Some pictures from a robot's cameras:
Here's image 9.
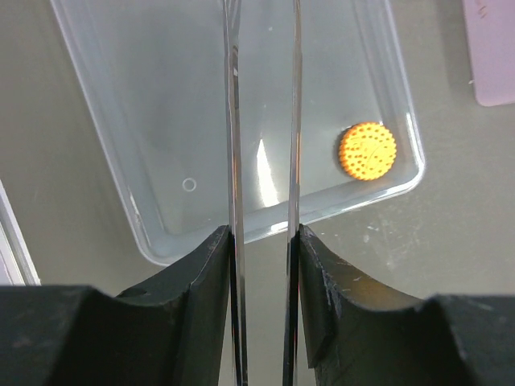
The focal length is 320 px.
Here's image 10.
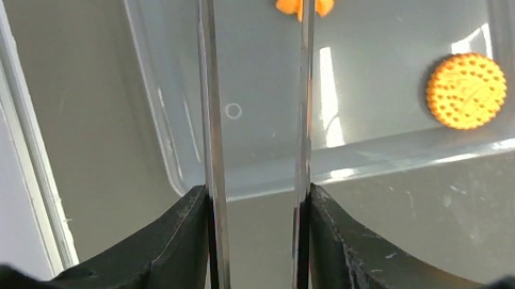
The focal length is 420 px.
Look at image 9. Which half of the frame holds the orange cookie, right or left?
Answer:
right
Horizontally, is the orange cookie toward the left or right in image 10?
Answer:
right
